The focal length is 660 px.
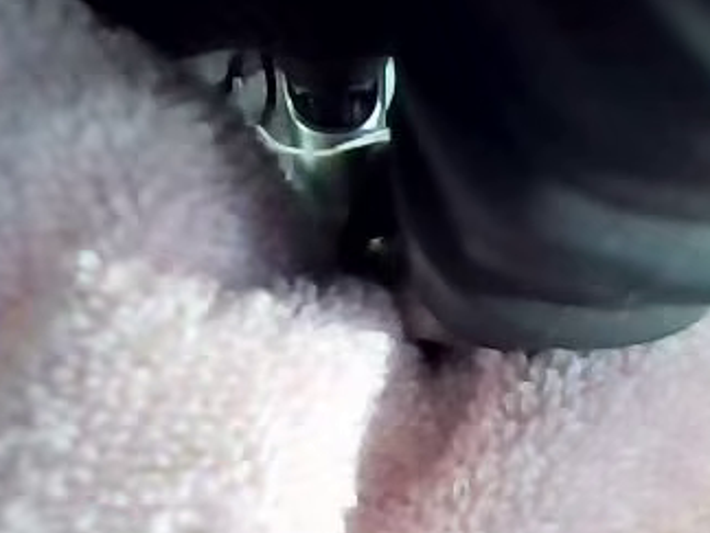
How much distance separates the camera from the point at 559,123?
0.065 metres

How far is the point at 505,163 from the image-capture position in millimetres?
74

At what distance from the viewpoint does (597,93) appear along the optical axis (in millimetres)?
60

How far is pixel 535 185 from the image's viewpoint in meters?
0.073

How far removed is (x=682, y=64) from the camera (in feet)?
0.183

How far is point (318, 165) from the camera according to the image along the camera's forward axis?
99mm

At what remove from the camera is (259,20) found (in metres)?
0.105
